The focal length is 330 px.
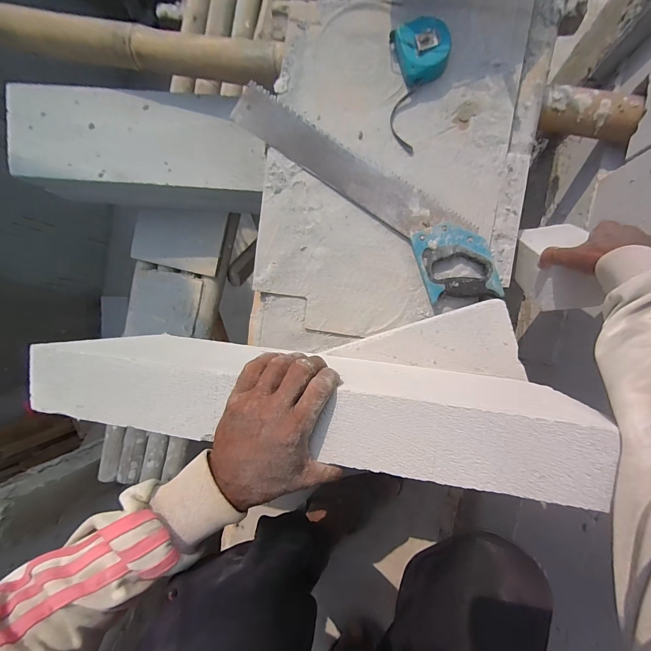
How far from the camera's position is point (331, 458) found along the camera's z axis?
0.31 metres

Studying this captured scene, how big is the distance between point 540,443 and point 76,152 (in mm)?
1070

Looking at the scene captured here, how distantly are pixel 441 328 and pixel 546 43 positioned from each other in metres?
0.50

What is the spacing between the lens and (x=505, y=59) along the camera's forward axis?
0.54 metres

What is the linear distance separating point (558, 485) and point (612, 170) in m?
0.66

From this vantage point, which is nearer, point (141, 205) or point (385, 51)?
point (385, 51)

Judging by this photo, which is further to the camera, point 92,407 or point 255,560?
point 92,407

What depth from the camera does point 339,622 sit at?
58.3 centimetres

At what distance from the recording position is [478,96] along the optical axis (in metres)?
0.54

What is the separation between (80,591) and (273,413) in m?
0.19

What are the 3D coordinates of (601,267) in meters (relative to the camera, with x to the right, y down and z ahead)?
(0.316, -0.065, 0.362)

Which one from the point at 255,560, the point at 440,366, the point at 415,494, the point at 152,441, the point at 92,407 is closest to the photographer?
the point at 255,560

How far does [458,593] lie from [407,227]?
0.49m

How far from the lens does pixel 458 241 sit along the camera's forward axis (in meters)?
0.52

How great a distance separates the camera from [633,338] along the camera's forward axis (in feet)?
0.93

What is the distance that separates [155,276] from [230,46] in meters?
0.59

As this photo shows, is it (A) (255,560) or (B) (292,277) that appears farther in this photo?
(B) (292,277)

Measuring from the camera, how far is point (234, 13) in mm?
1018

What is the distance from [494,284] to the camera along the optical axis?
20.10 inches

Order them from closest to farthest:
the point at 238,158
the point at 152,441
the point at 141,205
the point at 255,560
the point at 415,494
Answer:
the point at 255,560, the point at 415,494, the point at 238,158, the point at 141,205, the point at 152,441

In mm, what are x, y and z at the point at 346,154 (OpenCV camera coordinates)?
(38, -277, 564)

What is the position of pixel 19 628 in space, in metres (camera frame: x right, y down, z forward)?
(-0.220, 0.221, 0.243)

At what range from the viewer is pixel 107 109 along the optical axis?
843 millimetres
